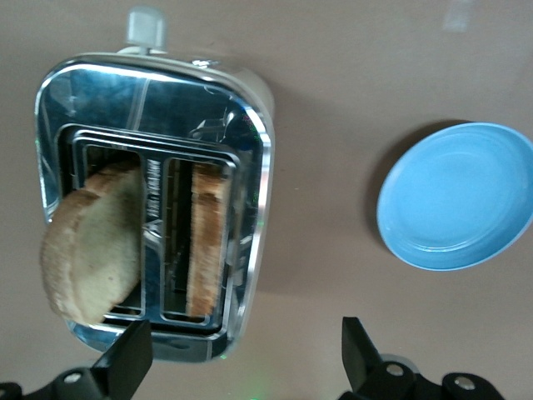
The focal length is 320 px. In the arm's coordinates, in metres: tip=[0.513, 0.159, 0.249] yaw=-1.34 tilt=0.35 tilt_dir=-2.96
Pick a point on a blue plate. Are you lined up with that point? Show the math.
Blue plate: pixel (458, 196)
Spot straight below the gripper: (256, 243)
Offset right in the picture ≈ 0.247 m
Offset up in the picture ≈ -0.043 m (measured in the arm's xy plane; from this camera angle, the point appears above the landing spot)
Picture right, in the arm's axes = (cos(yaw), sin(yaw)) = (cos(-1.34), sin(-1.34)) = (0.229, -0.973)
Picture up, in the arm's axes = (-sin(yaw), cos(yaw)) = (0.973, 0.229)
Move = offset right * picture right + offset up * picture up = 0.247 * (0.229, -0.973) + (-0.043) * (0.973, 0.229) = (0.015, -0.250) m
Target = tip + move = (0.513, 0.159) + (0.015, -0.250) = (0.528, -0.091) m
Distance to move = sqrt(0.015^2 + (-0.250)^2) = 0.250 m
Lined up (within 0.02 m)? 0.250 >= 0.02, so no
